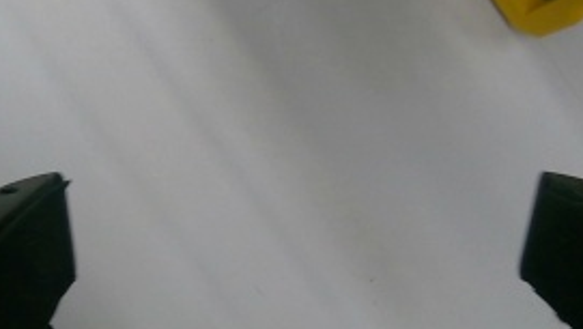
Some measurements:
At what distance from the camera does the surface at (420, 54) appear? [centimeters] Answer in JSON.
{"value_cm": 29.4}
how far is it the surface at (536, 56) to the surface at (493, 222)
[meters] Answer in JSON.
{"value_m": 0.106}
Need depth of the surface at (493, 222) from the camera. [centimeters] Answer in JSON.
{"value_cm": 30.3}
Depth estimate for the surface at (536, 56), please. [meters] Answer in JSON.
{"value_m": 0.303}
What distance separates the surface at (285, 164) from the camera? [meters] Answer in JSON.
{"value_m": 0.285}
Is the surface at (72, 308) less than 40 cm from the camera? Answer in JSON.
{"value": true}
